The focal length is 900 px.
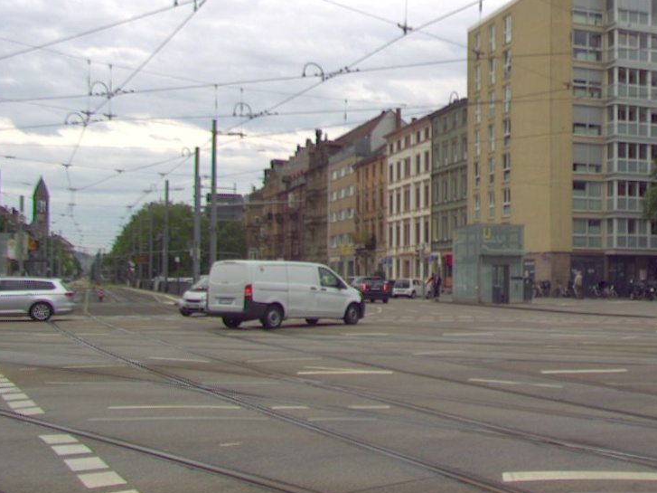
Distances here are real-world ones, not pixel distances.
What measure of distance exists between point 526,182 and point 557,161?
3.91m

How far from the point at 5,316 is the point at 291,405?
22.8 m

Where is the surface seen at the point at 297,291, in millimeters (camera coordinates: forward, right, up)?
(26292, -788, -1247)

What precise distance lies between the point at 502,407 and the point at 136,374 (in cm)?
643

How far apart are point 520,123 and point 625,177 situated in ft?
30.7

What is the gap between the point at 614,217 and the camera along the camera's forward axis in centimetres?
6306

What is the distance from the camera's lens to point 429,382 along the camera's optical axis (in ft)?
40.8

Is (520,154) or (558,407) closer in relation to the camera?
(558,407)

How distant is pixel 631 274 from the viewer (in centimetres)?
6539

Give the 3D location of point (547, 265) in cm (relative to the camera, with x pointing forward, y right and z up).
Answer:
(6360, 1583, -135)

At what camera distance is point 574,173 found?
6421 centimetres

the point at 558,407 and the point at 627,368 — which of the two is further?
the point at 627,368

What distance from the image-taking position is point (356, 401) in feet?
35.2

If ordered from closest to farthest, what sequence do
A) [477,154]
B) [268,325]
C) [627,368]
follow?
[627,368], [268,325], [477,154]

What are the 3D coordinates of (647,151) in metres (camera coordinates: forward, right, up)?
(63.97, 23.58, 6.89)

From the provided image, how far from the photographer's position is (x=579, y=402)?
33.7ft

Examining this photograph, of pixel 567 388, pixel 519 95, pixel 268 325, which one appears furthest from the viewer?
pixel 519 95

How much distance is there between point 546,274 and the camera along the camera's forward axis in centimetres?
6349

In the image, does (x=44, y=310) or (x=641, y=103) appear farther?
(x=641, y=103)

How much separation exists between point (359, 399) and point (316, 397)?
0.51m

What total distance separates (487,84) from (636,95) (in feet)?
46.9

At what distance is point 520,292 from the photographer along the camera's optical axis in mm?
48480

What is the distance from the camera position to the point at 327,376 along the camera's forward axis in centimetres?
1343
